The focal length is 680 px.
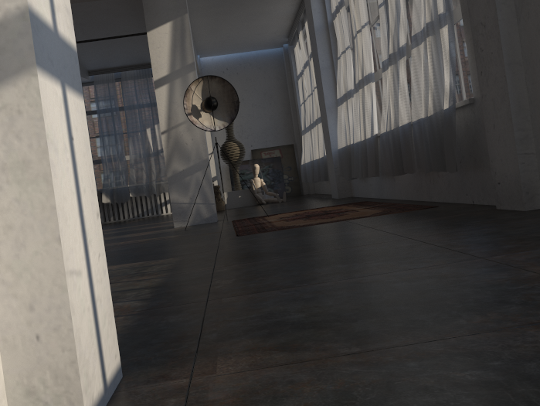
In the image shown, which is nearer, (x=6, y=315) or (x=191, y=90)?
(x=6, y=315)

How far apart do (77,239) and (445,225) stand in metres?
3.25

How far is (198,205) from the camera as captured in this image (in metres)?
9.35

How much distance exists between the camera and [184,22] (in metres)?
9.29

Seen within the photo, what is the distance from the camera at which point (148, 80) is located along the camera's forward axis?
58.5ft

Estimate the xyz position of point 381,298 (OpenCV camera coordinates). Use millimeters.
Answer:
(355, 305, 2187)

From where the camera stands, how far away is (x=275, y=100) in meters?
18.3

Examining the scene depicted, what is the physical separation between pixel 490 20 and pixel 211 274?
2634 mm

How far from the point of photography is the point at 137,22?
1353 cm

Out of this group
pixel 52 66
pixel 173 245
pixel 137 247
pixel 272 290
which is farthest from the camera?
pixel 137 247

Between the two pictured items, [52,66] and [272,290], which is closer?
[52,66]

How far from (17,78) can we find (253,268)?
2313 mm

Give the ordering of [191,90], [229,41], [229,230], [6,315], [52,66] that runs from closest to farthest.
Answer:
[6,315]
[52,66]
[229,230]
[191,90]
[229,41]

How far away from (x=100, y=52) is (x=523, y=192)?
42.9 feet

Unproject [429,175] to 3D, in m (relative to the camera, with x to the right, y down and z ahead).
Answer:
(1.62, -0.28, 6.91)

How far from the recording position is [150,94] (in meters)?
17.8

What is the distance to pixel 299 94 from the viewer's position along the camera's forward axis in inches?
656

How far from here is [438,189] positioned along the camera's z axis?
670cm

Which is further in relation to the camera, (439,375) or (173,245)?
(173,245)

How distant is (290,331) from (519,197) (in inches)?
122

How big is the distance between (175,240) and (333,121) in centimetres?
562

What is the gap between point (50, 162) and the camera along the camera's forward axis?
1264 mm

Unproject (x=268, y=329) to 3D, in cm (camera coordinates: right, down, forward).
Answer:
(0, 36, 197)
